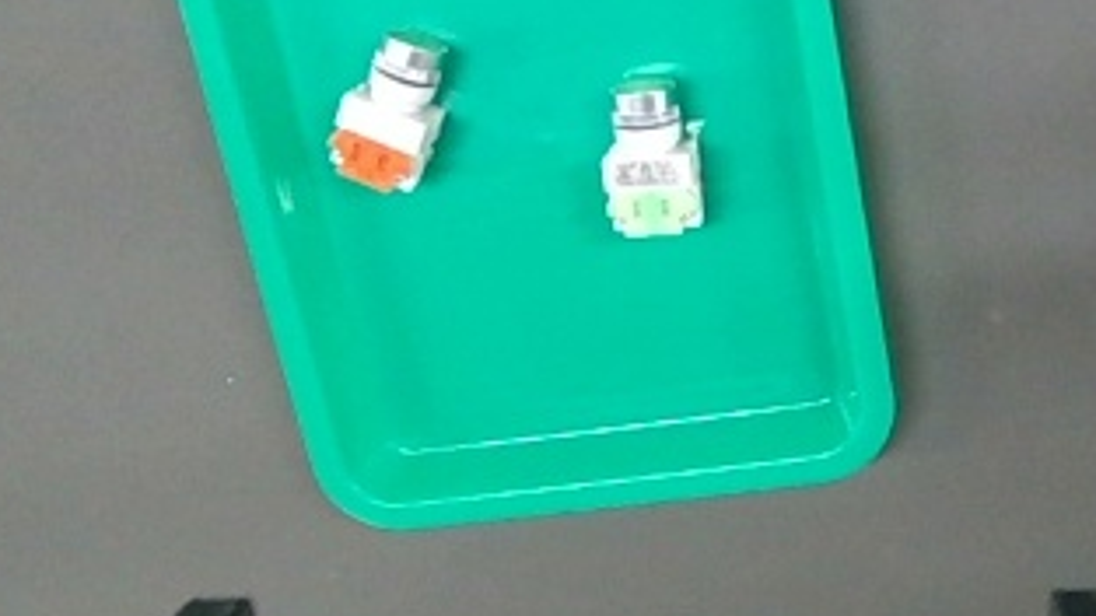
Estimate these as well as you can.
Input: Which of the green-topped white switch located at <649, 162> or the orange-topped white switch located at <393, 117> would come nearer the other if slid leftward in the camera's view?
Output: the green-topped white switch
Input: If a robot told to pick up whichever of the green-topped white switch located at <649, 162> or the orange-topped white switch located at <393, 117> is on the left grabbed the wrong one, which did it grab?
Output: the green-topped white switch
